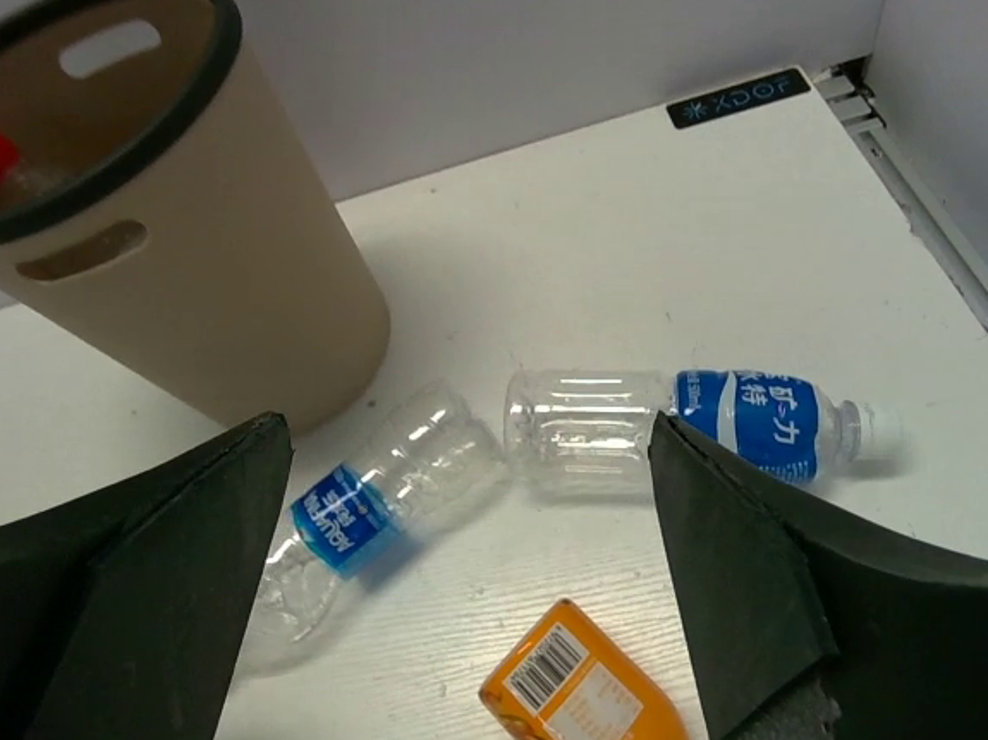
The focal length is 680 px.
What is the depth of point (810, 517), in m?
0.09
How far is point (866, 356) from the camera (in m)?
0.41
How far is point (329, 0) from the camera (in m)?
0.47
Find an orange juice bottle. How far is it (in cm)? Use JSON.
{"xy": [567, 691], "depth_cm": 29.0}
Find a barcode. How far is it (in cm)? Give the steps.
Location: (559, 655)
Opposite edges: (518, 699), (574, 639)
Apparent span = √((574 - 518)² + (699 - 639)²) = 82 px
Real span ≈ 3.5 cm
Depth = focal length · real span / apparent span = 680 · 3.5 / 82 = 29.0 cm
